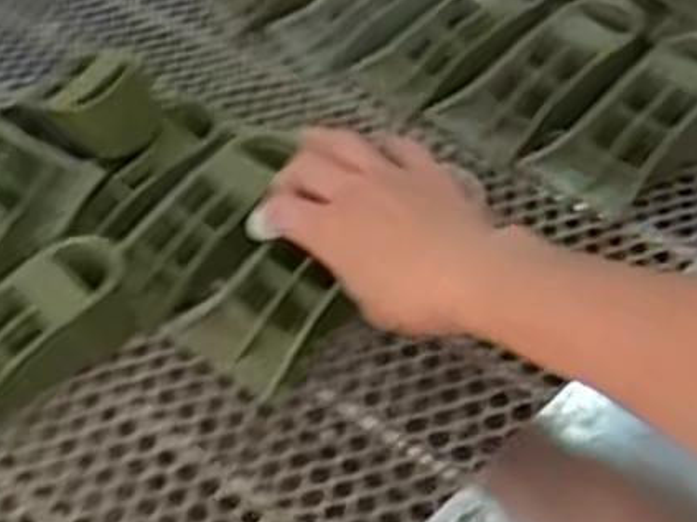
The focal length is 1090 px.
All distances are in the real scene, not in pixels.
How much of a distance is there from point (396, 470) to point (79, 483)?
0.485ft

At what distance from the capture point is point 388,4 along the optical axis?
765 millimetres

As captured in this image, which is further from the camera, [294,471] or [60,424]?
[60,424]

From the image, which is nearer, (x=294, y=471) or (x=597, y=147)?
(x=294, y=471)

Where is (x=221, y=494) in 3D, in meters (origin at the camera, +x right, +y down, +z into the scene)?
(-0.057, 0.107, 0.499)

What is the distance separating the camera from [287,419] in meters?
0.532

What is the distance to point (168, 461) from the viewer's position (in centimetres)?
51.9

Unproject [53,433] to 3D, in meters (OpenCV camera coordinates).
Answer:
(-0.141, 0.085, 0.546)

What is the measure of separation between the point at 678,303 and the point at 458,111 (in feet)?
1.075

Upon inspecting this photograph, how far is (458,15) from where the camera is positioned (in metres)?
0.728

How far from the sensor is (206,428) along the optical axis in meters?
0.529

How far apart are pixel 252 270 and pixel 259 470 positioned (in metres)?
0.120

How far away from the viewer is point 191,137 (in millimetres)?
654

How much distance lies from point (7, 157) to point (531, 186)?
0.995ft

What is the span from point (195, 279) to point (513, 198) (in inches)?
7.65

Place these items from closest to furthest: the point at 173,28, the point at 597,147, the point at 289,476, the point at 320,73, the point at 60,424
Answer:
the point at 289,476 → the point at 60,424 → the point at 597,147 → the point at 320,73 → the point at 173,28

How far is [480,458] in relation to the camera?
49.0 cm

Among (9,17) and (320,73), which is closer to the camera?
(320,73)

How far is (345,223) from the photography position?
505 millimetres

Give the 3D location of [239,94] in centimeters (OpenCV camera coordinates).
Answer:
(-7.1, -11.2, 75.8)

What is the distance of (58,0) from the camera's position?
91.0 cm

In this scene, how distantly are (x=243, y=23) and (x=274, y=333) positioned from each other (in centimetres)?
32.7

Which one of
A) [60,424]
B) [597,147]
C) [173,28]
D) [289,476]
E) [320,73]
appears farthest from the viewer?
[173,28]
